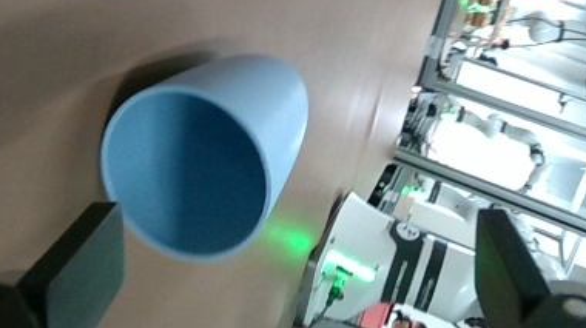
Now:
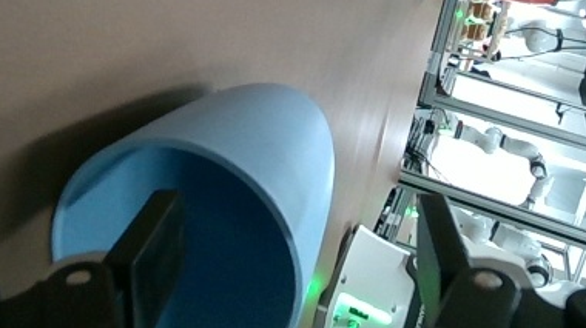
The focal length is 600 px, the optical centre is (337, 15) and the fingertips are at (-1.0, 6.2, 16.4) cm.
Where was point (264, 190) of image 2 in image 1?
[253, 133]
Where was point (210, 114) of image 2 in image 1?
[213, 73]
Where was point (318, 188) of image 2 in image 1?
[292, 137]
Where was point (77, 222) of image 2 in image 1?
[119, 148]
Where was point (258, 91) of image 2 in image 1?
[254, 60]
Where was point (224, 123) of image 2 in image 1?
[222, 81]
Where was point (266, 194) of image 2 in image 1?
[254, 137]
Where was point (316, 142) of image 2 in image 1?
[294, 103]
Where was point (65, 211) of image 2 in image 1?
[109, 139]
